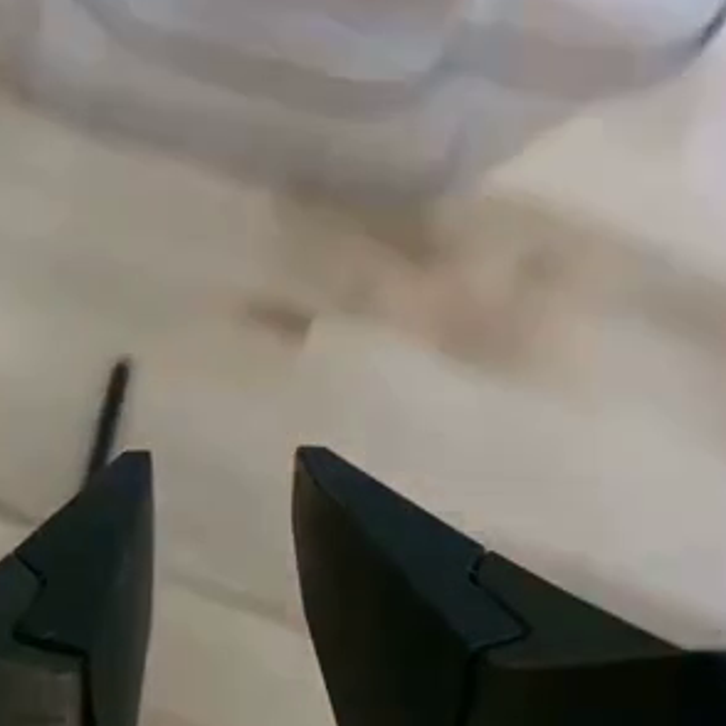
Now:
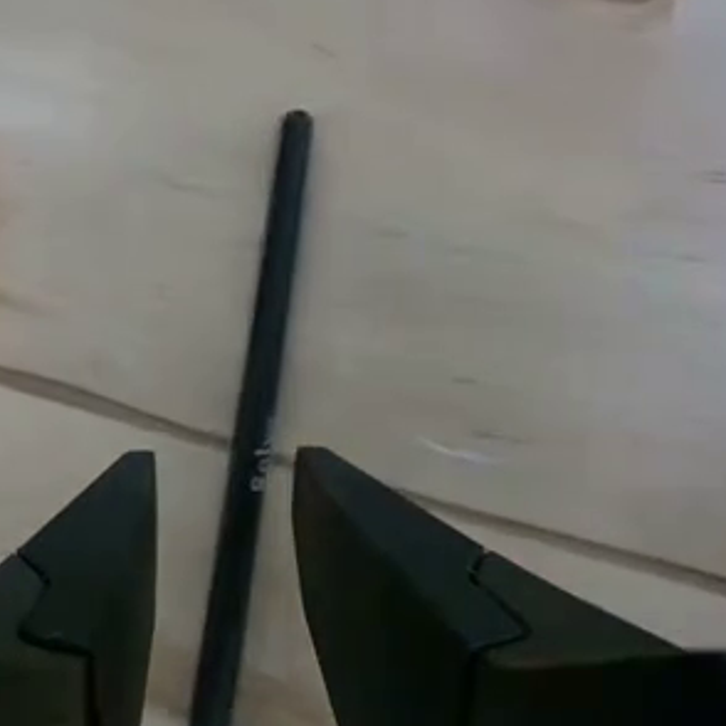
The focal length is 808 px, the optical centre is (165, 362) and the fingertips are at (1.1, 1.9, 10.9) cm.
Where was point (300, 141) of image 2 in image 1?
[127, 378]
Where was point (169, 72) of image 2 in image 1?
[58, 320]
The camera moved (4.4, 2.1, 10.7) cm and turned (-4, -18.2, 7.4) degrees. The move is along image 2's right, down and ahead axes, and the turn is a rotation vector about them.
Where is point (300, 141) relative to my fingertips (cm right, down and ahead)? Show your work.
Match in image 1: (127, 378)
Lens distortion: small
With the camera's turn undone = (127, 378) rotated by (4, 18.2, -7.4) degrees = (387, 309)
Disparity in y = 309 - 141 = 168 px
Pixels from centre = 309 - 362 = -53 px
Depth = (focal length * move down - pixels from centre * move ahead) / disparity = (808 * 2.1 - (-53) * 10.7) / 168 = (1696.8 - (-567.1)) / 168 = 2263.9 / 168 = 13.5 cm
Right of the camera = (x - centre x) * depth / focal length = (300 - 165) * 13.5 / 808 = 2.3 cm
Down from the camera = (y - centre y) * depth / focal length = (141 - 362) * 13.5 / 808 = -3.7 cm
Offset = (right, down, depth) - fingertips = (2.3, -3.7, 13.5) - (1.1, 1.9, 10.9) = (1.2, -5.6, 2.6) cm
Between the fingers? no
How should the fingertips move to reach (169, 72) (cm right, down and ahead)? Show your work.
Match in image 1: (58, 320)
Lens distortion: small
With the camera's turn undone = (58, 320) rotated by (4, 18.2, -7.4) degrees = (308, 260)
Disparity in y = 260 - 72 = 188 px
Pixels from centre = 260 - 362 = -102 px
Depth = (focal length * move down - pixels from centre * move ahead) / disparity = (808 * 2.1 - (-102) * 10.7) / 188 = (1696.8 - (-1091.4)) / 188 = 2788.2 / 188 = 14.8 cm
Right of the camera = (x - centre x) * depth / focal length = (169 - 165) * 14.8 / 808 = 0.1 cm
Down from the camera = (y - centre y) * depth / focal length = (72 - 362) * 14.8 / 808 = -5.3 cm
Offset = (right, down, depth) - fingertips = (0.1, -5.3, 14.8) - (1.1, 1.9, 10.9) = (-1.0, -7.2, 3.9) cm
Between the fingers? no
